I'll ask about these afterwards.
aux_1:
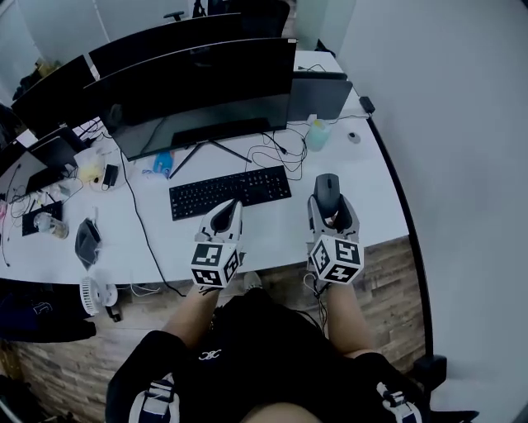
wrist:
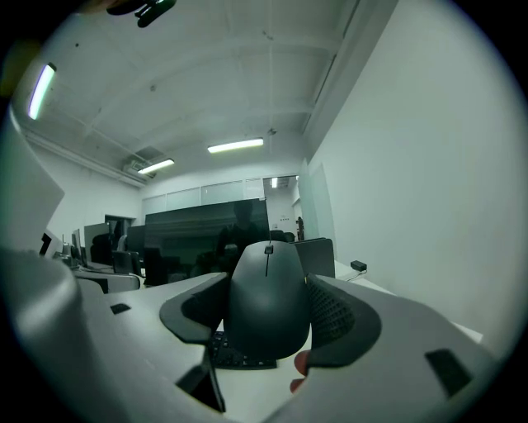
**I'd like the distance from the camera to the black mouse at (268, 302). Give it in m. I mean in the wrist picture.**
0.07 m

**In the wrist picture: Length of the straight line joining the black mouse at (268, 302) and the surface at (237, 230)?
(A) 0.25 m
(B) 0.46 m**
(B)

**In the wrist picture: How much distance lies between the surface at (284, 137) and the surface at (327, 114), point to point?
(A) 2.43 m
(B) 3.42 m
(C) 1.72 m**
(C)

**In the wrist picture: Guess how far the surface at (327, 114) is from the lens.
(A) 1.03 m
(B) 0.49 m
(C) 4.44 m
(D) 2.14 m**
(D)

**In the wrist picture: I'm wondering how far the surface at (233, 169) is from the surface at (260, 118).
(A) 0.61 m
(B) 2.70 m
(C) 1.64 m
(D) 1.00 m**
(C)

